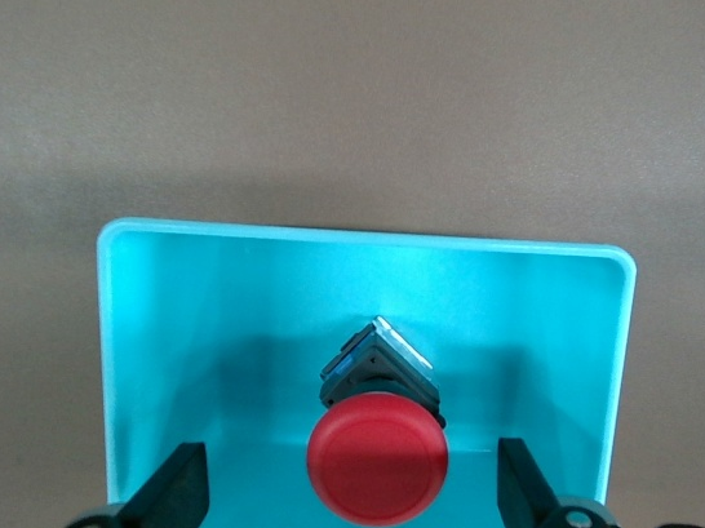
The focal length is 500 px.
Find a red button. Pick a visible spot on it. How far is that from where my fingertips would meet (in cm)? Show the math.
Where the fingertips would meet: at (354, 452), depth ≈ 16.4 cm
Red button: at (377, 451), depth ≈ 13.2 cm
Forward = object depth - fingertip depth = 13.2 - 16.4 = -3.2 cm
Right of the fingertips ≈ 0.8 cm
Down from the fingertips ≈ -1.3 cm
Straight-line distance = √(forward² + right² + down²) = √((-3.2)² + 0.8² + (-1.3)²) = 3.5 cm
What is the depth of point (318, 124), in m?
0.193
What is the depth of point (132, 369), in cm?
14.5
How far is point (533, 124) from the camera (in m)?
0.193
